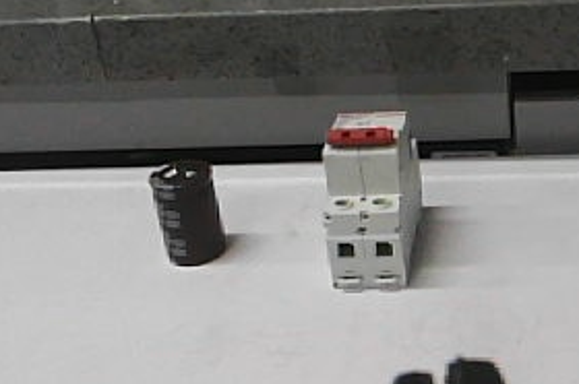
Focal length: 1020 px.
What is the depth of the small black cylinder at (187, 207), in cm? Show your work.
Real size ≈ 5.1 cm
Edge pixels: (177, 161), (199, 262)
Size in the image = √((199 − 177)² + (262 − 161)²) = 103 px
Distance from the camera = focal length × real size ÷ size in the image = 1020 × 5.1 ÷ 103 = 50.5 cm
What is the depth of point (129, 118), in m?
0.609
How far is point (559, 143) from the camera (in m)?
0.591
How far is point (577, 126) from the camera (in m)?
0.585
